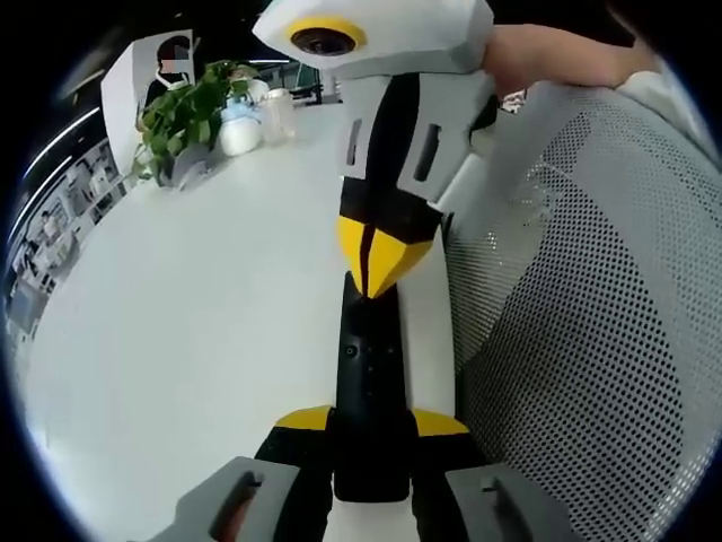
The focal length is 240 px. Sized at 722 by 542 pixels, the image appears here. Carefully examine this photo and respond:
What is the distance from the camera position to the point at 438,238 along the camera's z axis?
21.8 cm

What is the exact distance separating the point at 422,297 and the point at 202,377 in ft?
0.59

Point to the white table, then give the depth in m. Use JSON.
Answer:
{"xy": [192, 305], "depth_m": 0.173}

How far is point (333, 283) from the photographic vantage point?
0.618 feet

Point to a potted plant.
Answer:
[186,106]

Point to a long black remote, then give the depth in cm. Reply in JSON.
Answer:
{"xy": [369, 367], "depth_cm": 12.4}

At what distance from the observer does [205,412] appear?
11.7cm

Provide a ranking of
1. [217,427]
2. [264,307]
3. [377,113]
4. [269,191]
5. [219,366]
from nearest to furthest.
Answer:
1. [377,113]
2. [217,427]
3. [219,366]
4. [264,307]
5. [269,191]

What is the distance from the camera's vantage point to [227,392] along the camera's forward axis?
0.13 m

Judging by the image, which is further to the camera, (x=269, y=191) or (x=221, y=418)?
(x=269, y=191)

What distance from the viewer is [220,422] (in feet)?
0.38

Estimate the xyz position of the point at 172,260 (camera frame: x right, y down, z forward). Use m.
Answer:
(-0.246, -0.035, 0.214)

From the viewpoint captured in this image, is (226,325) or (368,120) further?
(226,325)

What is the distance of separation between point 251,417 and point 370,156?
165mm

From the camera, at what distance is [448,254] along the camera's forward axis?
8.39 inches

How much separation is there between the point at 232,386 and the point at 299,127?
0.75 m

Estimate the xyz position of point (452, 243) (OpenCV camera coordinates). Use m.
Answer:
(0.077, -0.043, 0.214)

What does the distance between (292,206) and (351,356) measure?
0.21 meters

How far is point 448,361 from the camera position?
14.5cm

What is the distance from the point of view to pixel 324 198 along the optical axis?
0.28 m
